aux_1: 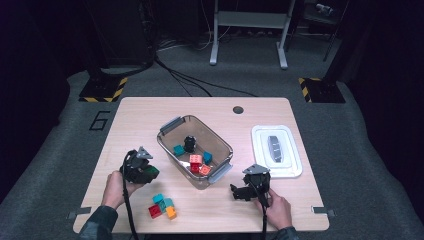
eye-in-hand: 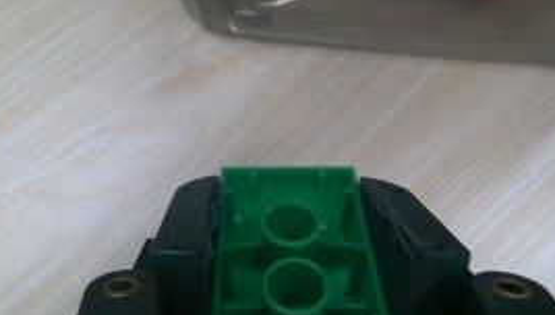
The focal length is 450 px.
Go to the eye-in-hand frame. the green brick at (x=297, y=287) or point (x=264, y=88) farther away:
Point (x=264, y=88)
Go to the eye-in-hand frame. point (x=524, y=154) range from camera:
17 cm
